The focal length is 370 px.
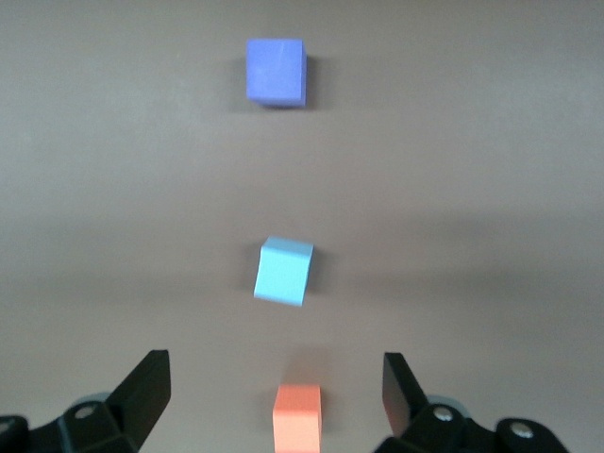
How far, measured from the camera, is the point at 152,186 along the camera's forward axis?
19.20 inches

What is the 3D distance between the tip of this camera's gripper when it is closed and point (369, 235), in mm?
335

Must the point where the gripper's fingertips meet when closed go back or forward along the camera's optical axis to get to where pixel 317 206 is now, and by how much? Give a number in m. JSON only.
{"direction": "forward", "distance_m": 0.314}

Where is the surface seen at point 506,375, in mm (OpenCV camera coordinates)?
(281, 205, 504)

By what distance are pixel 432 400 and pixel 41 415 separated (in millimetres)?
603

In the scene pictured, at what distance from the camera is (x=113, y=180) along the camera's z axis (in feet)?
1.608

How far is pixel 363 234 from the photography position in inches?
18.92

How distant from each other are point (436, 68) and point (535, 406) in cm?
47.9

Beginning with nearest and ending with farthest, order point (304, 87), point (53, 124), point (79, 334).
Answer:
1. point (304, 87)
2. point (53, 124)
3. point (79, 334)

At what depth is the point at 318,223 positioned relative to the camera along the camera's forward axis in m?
0.482

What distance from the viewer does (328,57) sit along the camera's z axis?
0.441 meters

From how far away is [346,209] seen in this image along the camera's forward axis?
476 millimetres

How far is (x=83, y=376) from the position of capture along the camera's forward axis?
1.812 ft

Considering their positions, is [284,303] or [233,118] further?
[284,303]

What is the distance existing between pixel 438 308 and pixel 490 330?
0.257 ft

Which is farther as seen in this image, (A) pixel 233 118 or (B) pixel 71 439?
(A) pixel 233 118

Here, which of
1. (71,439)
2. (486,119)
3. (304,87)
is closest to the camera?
(71,439)

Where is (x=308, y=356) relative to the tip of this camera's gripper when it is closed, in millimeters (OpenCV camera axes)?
(16, 123, 356)

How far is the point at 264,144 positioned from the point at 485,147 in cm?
27.5

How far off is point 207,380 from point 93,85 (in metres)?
0.437

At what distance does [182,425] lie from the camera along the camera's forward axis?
55.8 cm

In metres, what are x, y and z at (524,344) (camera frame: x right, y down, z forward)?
(0.300, 0.160, 0.494)

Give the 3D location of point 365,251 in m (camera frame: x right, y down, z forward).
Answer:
(0.081, 0.031, 0.485)

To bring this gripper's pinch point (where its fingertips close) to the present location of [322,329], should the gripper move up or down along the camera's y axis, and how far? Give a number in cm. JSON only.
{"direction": "down", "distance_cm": 8.3}

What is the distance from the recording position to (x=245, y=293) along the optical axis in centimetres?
50.9

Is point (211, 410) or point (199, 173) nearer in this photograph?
point (199, 173)

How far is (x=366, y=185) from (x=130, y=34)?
35.1 cm
